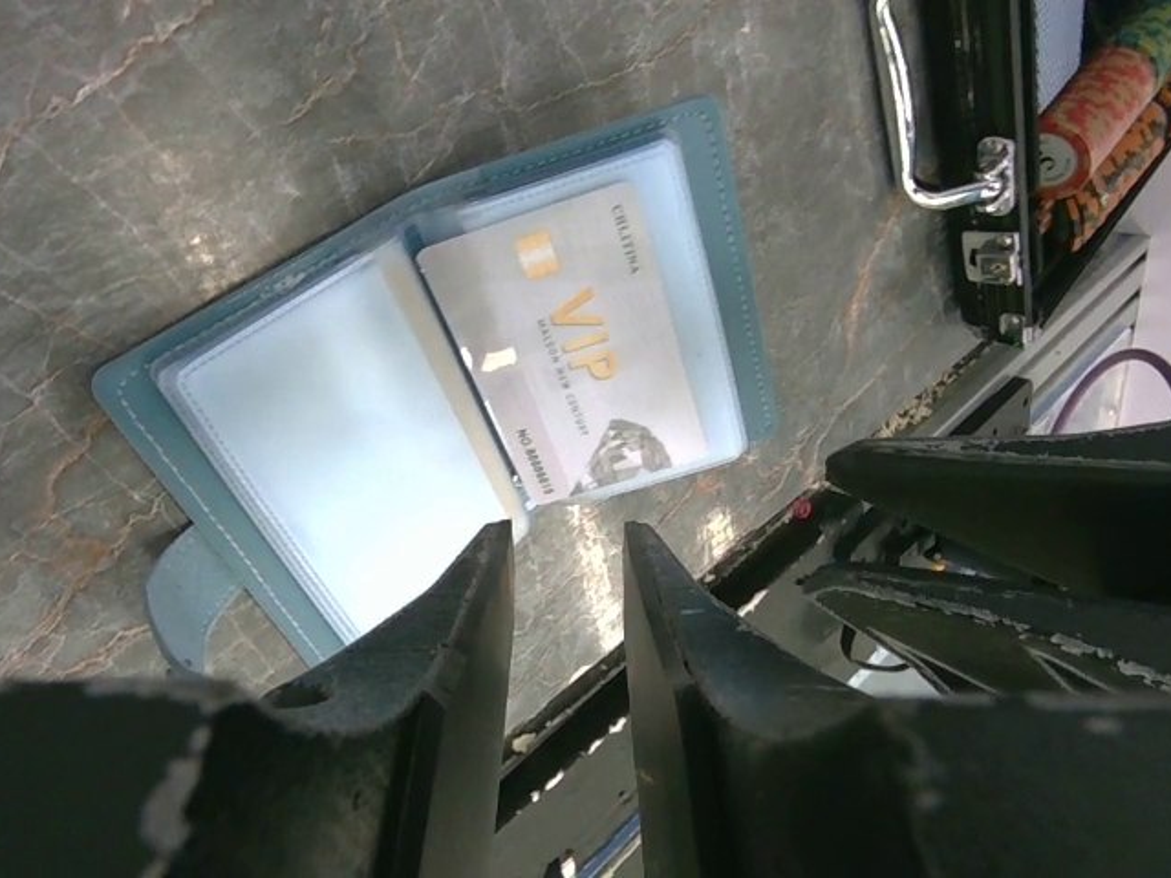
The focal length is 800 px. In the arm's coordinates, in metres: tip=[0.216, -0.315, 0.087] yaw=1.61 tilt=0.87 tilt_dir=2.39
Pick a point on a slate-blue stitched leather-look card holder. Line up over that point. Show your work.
Slate-blue stitched leather-look card holder: at (339, 394)
Going straight down, the gripper lands at: (393, 450)
Error right in the image ≈ -0.013 m
Error up in the image ≈ 0.018 m
Image right, in the arm's axes = (cos(yaw), sin(yaw)) = (cos(1.61), sin(1.61)) = (-0.039, 0.999)
Image up, in the arm's axes = (-sin(yaw), cos(yaw)) = (-0.999, -0.039)
Move = error right × image right + error up × image up = -0.013 × (-0.039, 0.999) + 0.018 × (-0.999, -0.039) = (-0.017, -0.014) m
Target = tip + move = (0.216, -0.315) + (-0.017, -0.014) = (0.199, -0.329) m
Distance to move = √((-0.017)² + (-0.014)²) = 0.022 m
Lined up to begin with (within 0.02 m)? 0.022 ≥ 0.02, so no
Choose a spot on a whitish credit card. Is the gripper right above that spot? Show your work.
Whitish credit card: at (575, 350)
Going straight down, the gripper lands at: (393, 450)
Error right in the image ≈ 0.047 m
Error up in the image ≈ 0.022 m
Image right, in the arm's axes = (cos(yaw), sin(yaw)) = (cos(1.61), sin(1.61)) = (-0.039, 0.999)
Image up, in the arm's axes = (-sin(yaw), cos(yaw)) = (-0.999, -0.039)
Move = error right × image right + error up × image up = 0.047 × (-0.039, 0.999) + 0.022 × (-0.999, -0.039) = (-0.024, 0.046) m
Target = tip + move = (0.216, -0.315) + (-0.024, 0.046) = (0.192, -0.269) m
Distance to move = √((-0.024)² + 0.046²) = 0.052 m
Lined up (within 0.02 m)? 0.052 ≥ 0.02, so no
